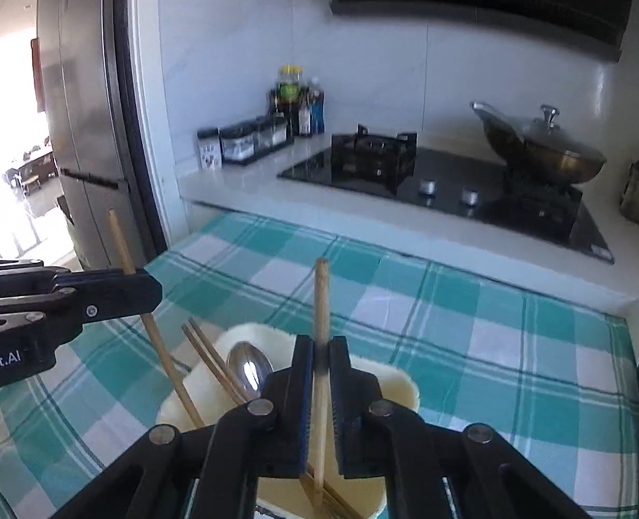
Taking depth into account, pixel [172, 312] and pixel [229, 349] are 0.248 m apart.
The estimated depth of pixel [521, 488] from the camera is 0.048 m.
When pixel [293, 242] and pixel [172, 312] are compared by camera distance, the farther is pixel [293, 242].
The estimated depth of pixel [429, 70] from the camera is 0.832 m.
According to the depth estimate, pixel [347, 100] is 1.010 m from the camera.
